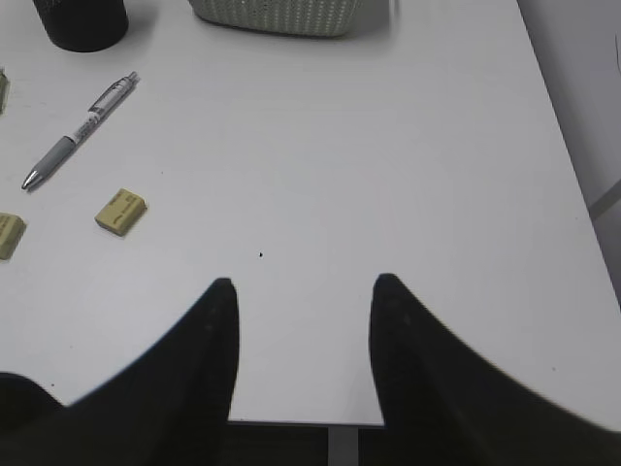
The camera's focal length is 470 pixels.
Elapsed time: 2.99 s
Q: Now find how far the eraser at [120, 210] is from point [227, 211]. Measure in cm. No need to be exact.
A: About 8 cm apart.
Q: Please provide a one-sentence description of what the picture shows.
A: The picture shows a largely empty white tabletop viewed past two dark gripper fingers, with a few small items towards the left and containers along the far edge.
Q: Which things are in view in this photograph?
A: In view are a pen, small tan blocks, a black container, a grey woven-textured basket, a white table and two dark gripper fingers.
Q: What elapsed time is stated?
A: 2.99 s
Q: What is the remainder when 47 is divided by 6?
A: The remainder is 5.
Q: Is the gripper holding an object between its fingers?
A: No, it is not.
